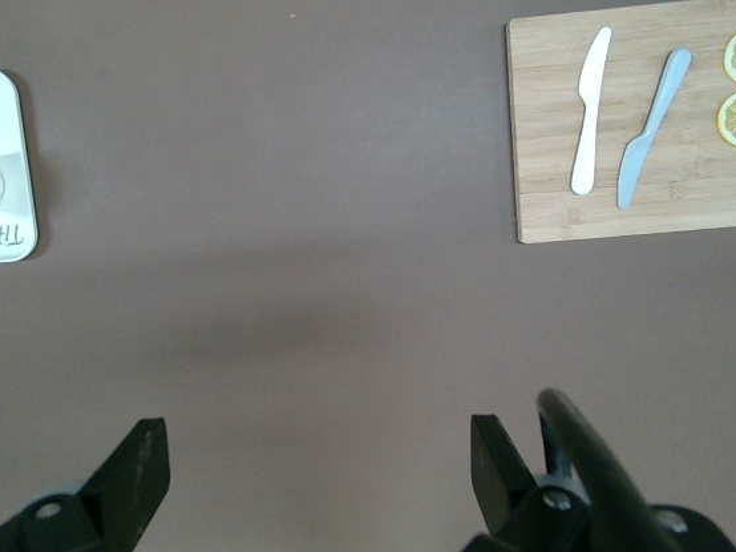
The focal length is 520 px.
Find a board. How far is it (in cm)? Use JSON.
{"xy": [702, 181], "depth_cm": 55.1}
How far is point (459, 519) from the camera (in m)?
0.62
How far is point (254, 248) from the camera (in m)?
0.59
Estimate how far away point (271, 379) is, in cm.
61.0
